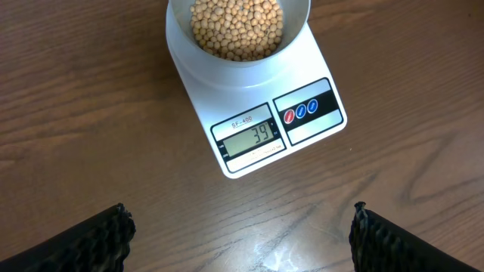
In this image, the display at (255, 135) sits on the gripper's right.
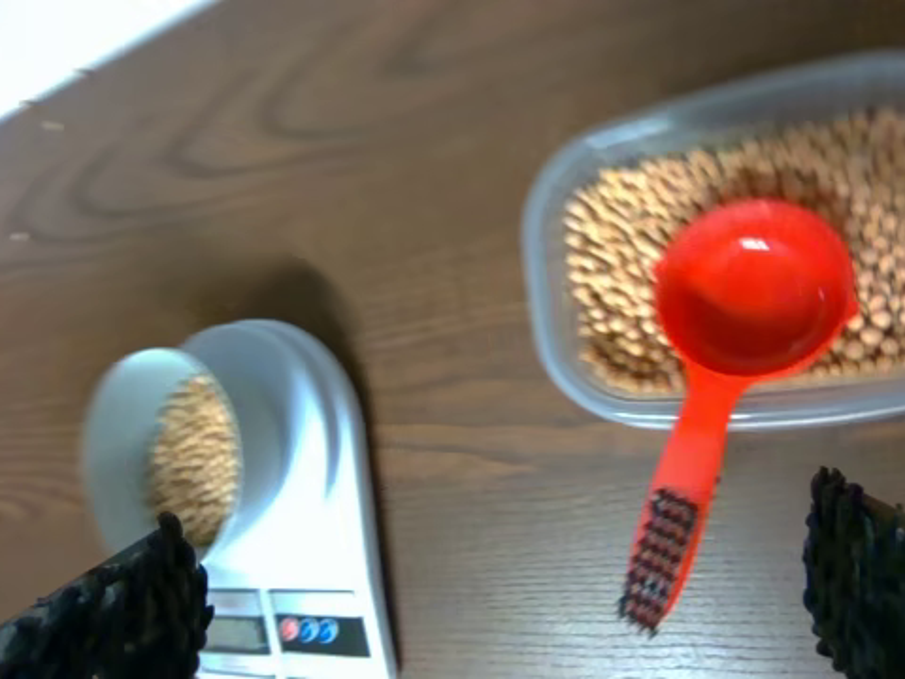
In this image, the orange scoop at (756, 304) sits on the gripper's right.
